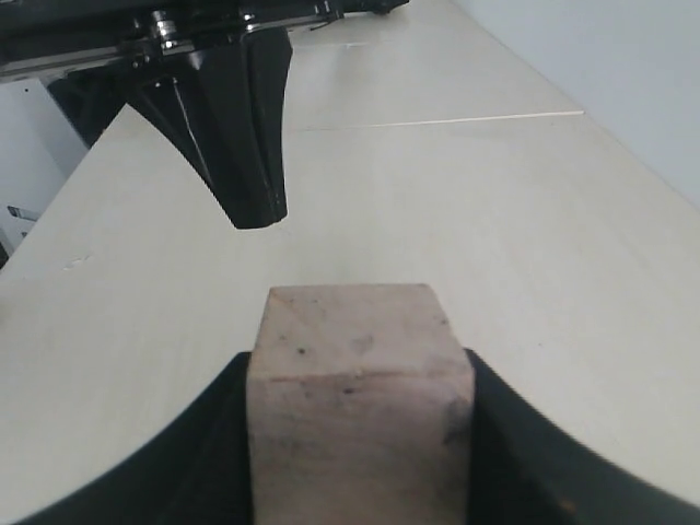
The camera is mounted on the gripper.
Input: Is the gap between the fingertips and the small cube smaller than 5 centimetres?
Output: yes
